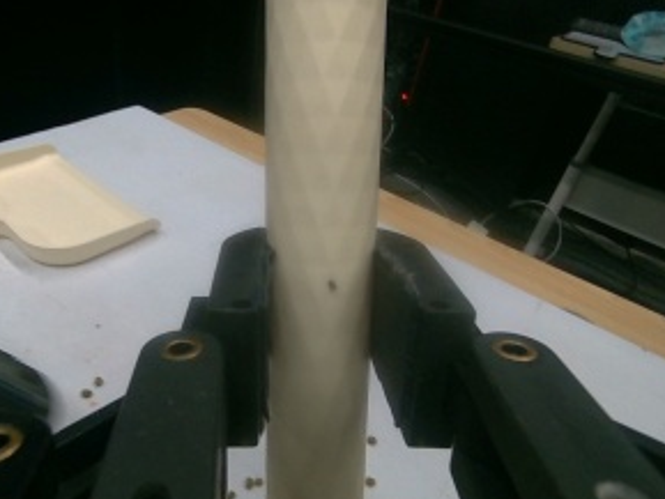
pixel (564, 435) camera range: 5.9 cm.
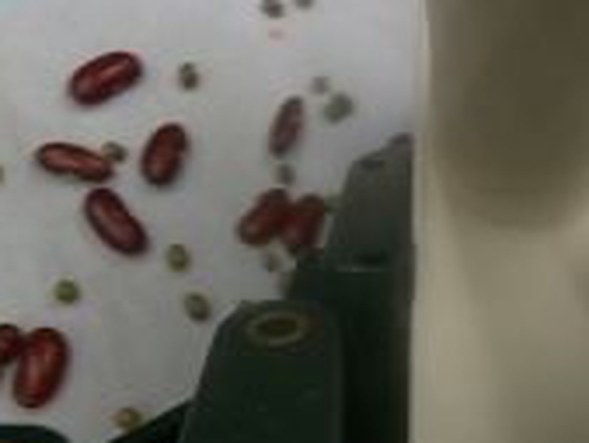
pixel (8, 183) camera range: 16.9 cm.
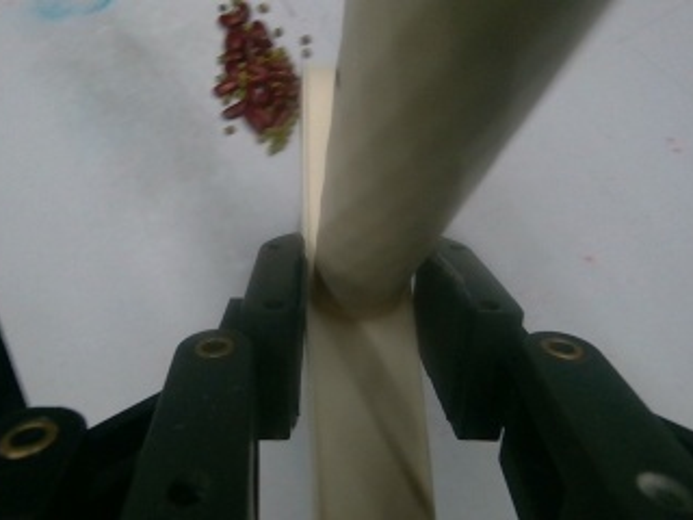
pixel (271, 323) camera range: 7.7 cm.
